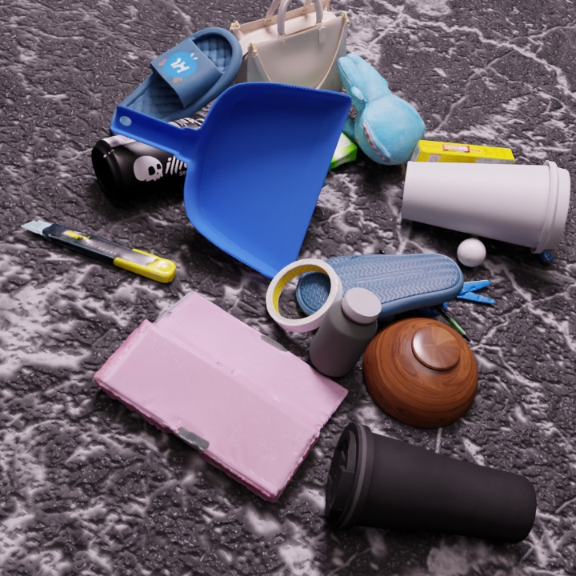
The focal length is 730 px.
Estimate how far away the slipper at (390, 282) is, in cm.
92.9
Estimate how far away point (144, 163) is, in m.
0.91
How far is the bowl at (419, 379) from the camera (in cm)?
88.5
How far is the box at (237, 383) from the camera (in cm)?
80.9
